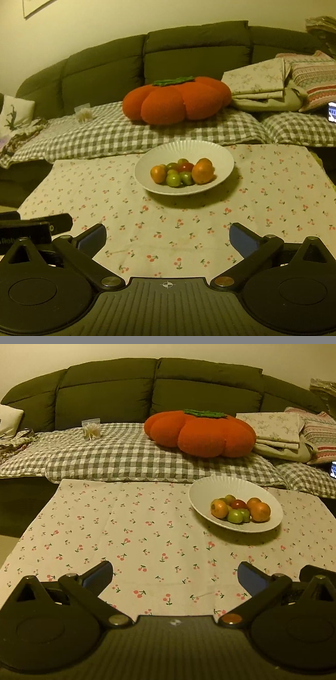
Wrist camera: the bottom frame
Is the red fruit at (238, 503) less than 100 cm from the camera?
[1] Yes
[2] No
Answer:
1
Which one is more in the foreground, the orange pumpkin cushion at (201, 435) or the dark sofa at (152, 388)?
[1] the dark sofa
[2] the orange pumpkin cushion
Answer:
2
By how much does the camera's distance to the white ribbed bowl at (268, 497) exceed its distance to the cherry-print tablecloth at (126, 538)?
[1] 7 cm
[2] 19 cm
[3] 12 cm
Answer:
1
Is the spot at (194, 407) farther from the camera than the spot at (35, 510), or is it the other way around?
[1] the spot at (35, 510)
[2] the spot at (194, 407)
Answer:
2
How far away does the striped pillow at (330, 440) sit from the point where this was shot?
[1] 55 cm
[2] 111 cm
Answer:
1
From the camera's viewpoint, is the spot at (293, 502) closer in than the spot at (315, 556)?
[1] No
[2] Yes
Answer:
1
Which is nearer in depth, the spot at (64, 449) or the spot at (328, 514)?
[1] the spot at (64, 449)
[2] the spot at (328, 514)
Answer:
2
